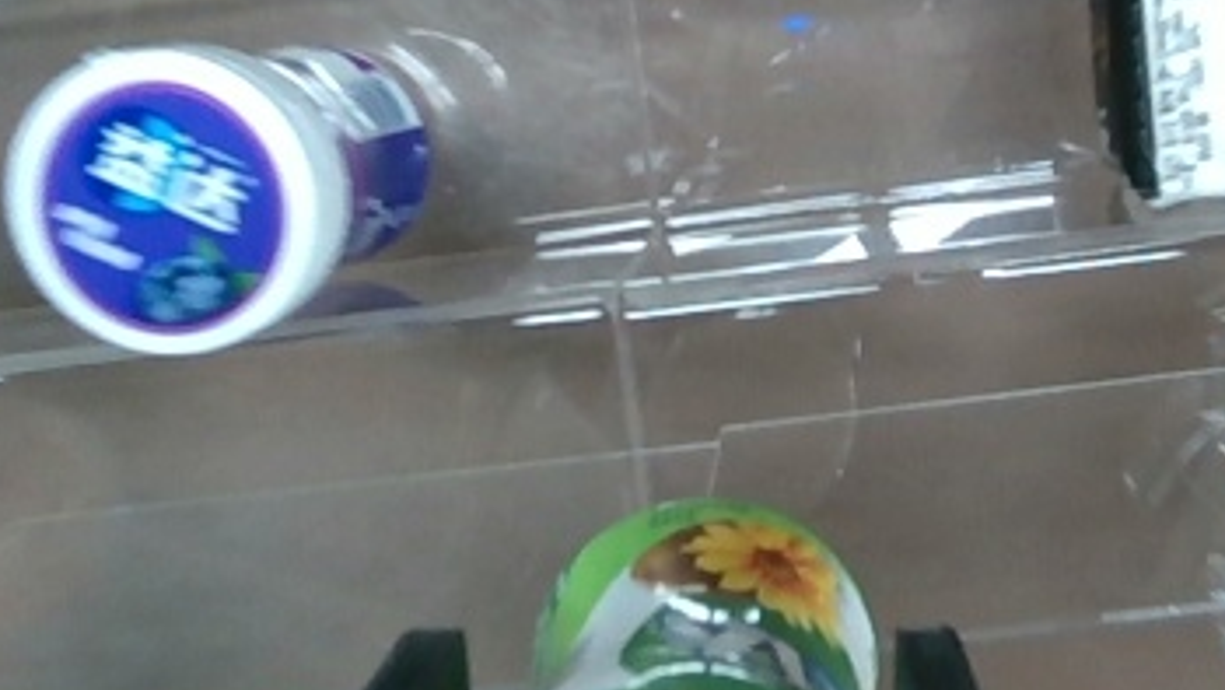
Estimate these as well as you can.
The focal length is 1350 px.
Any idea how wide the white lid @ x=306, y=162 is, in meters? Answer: 0.060 m
